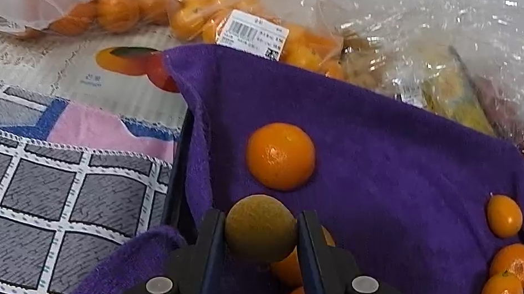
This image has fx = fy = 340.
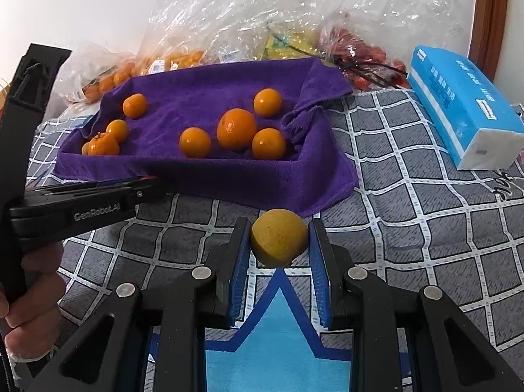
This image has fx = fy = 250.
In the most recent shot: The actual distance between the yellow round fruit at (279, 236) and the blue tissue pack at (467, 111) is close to 19.5 centimeters.
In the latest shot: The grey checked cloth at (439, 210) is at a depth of 16.2 centimeters.
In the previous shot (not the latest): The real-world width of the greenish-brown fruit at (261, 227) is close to 2.4 centimeters.
